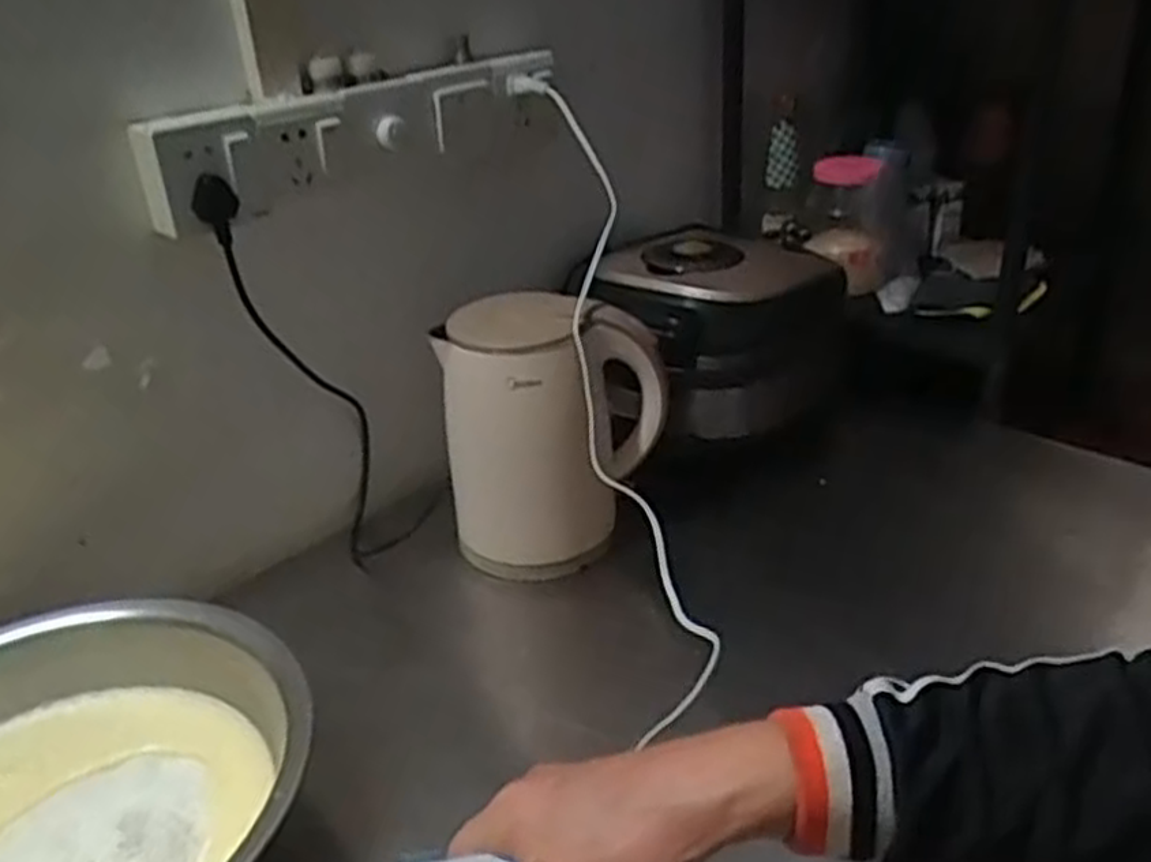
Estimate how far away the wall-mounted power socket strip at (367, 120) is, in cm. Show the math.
Edge pixels: (131, 153), (551, 75)
Physical size ~ 36.3 cm
Size in pixels = sqrt((551 - 131)**2 + (153 - 75)**2) = 427 px
Focal length ~ 970 px
Depth = focal length * physical size / size in pixels = 970 * 36.3 / 427 = 82.5 cm
